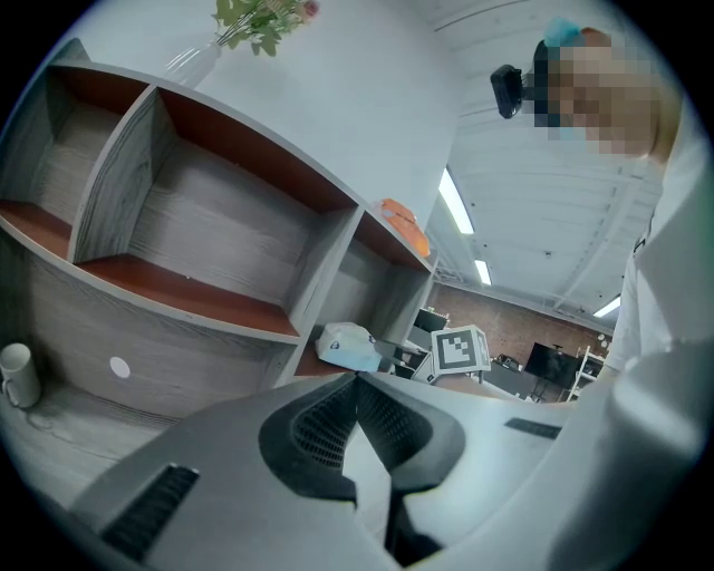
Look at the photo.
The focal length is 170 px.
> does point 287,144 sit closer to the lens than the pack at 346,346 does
yes
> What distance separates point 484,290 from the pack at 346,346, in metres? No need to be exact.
Roughly 5.30 metres in a straight line.
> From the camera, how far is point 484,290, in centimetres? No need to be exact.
Point 484,290 sits about 418 centimetres away.
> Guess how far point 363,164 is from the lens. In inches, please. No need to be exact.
14 inches or so.
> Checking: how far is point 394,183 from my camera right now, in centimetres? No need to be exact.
Its depth is about 43 centimetres.
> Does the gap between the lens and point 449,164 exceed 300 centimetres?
no
